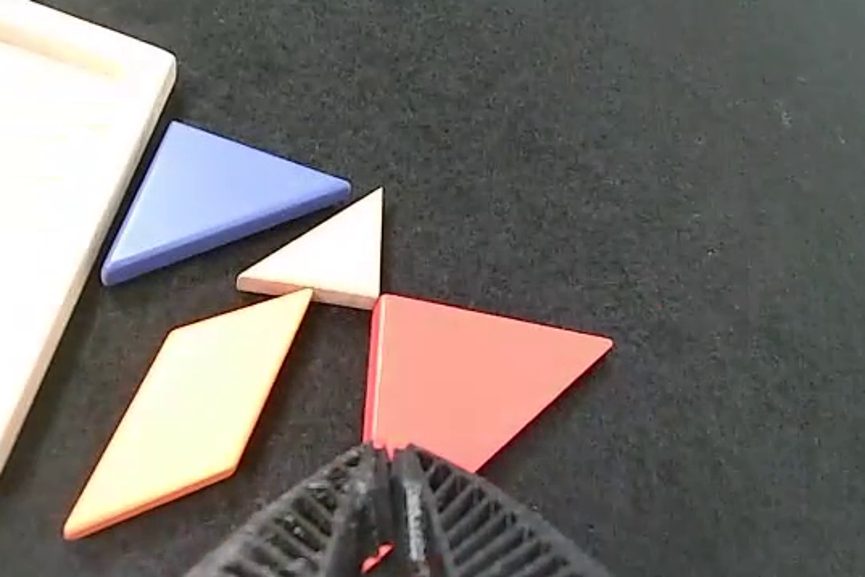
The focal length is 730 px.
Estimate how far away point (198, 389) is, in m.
0.159
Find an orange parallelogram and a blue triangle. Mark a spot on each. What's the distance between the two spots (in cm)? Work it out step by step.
Orange parallelogram: at (190, 405), depth ≈ 15.7 cm
Blue triangle: at (206, 195), depth ≈ 17.6 cm
Gap across the image ≈ 4.9 cm
Depth gap = 17.6 - 15.7 = 1.9 cm
Total distance = √(gap across the image² + depth gap²) = √(4.9² + 1.9²) = 5.3 cm
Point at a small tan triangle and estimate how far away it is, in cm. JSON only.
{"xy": [327, 260], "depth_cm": 18.2}
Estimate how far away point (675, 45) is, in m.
0.267
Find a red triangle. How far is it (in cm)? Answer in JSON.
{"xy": [459, 381], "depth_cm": 17.9}
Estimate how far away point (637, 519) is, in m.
0.188
